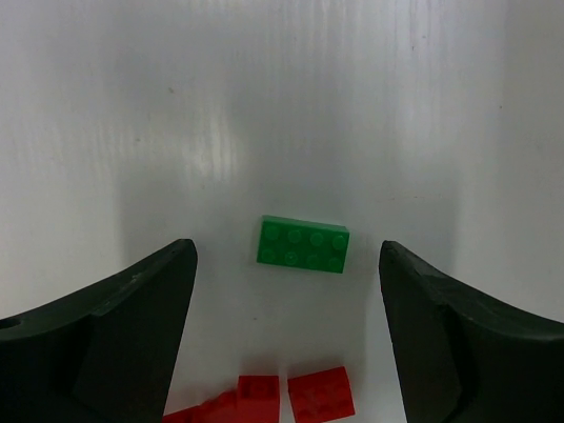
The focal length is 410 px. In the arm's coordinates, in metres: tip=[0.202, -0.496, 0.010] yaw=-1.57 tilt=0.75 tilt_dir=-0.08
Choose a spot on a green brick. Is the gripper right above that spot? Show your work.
Green brick: pixel (290, 242)
Going straight down, the gripper lands at: (285, 248)
Error right in the image ~ 0.001 m
Error up in the image ~ 0.004 m
Image right, in the arm's axes = (cos(yaw), sin(yaw)) = (cos(-1.57), sin(-1.57)) = (0.001, -1.000)
Image up, in the arm's axes = (-sin(yaw), cos(yaw)) = (1.000, 0.001)
Move = error right * image right + error up * image up = 0.001 * (0.001, -1.000) + 0.004 * (1.000, 0.001) = (0.004, -0.001) m
Target = tip + move = (0.202, -0.496) + (0.004, -0.001) = (0.206, -0.497) m
Distance to move = sqrt(0.004**2 + (-0.001)**2) = 0.004 m
Lined up (within 0.02 m)? 0.004 < 0.02, so yes
